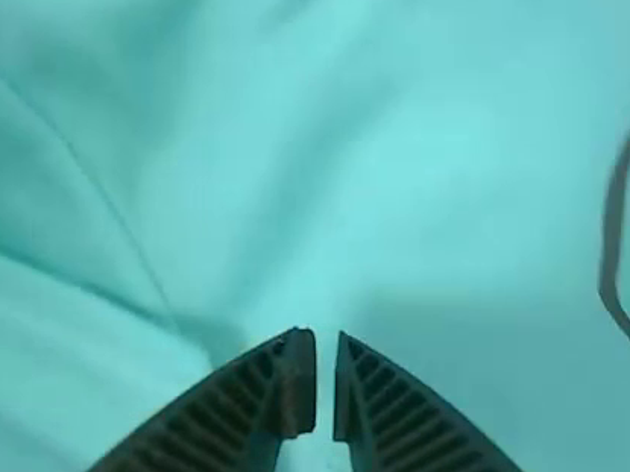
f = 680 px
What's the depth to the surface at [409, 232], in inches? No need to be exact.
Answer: 6 inches
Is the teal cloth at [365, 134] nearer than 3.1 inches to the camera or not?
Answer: nope
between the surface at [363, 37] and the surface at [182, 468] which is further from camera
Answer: the surface at [363, 37]
